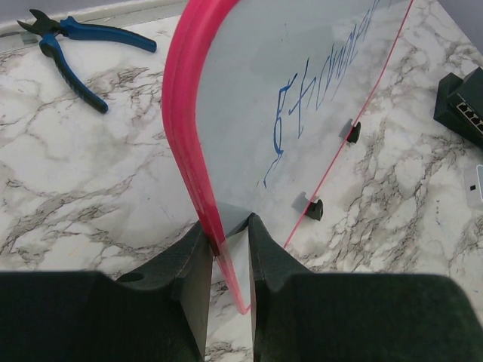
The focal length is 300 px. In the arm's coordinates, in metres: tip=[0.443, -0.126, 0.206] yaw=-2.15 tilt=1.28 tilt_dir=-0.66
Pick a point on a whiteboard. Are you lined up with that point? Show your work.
Whiteboard: pixel (284, 71)
Where the gripper would land if it went straight down: (230, 222)
Offset right in the picture ~ 0.002 m
Offset up in the picture ~ 0.035 m
Picture right, in the arm's axes = (cos(yaw), sin(yaw)) = (cos(-2.15), sin(-2.15)) = (-0.547, -0.837)
Picture up, in the arm's axes = (-sin(yaw), cos(yaw)) = (0.837, -0.547)
Move = offset right * picture right + offset up * picture up = 0.002 * (-0.547, -0.837) + 0.035 * (0.837, -0.547) = (0.028, -0.021) m
Target = tip + move = (0.443, -0.126) + (0.028, -0.021) = (0.471, -0.147) m
Distance to move = sqrt(0.028**2 + (-0.021)**2) = 0.035 m
Lined up (within 0.02 m)? 0.035 >= 0.02, so no
